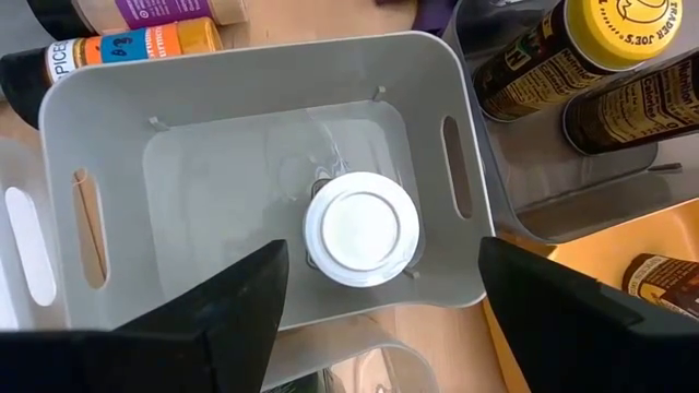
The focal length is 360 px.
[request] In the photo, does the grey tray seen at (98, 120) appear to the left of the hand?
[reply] Yes
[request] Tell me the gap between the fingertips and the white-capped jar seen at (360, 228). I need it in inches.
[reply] Approximately 1.2 in
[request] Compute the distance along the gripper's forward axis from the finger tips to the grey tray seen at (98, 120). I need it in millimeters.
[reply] Approximately 85 mm
